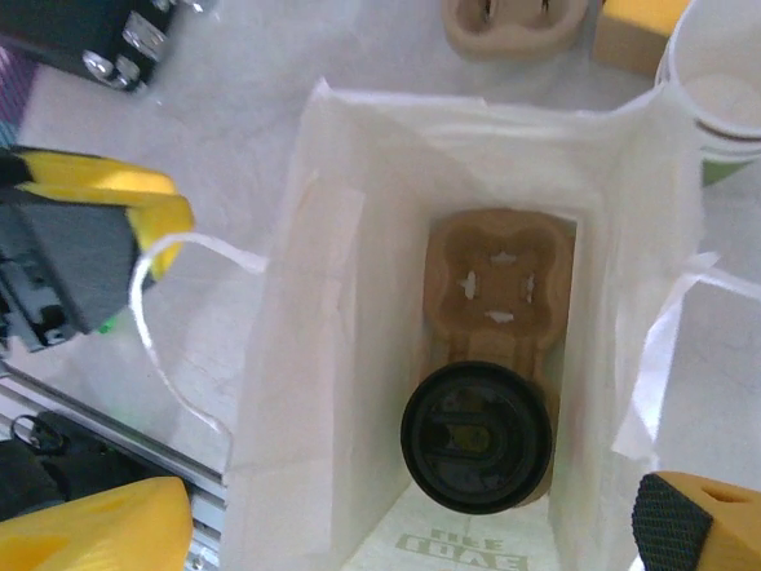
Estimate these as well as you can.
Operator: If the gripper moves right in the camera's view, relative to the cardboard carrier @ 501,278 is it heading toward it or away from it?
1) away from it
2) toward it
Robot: 2) toward it
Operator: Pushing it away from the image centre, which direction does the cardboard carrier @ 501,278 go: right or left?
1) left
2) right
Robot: 2) right
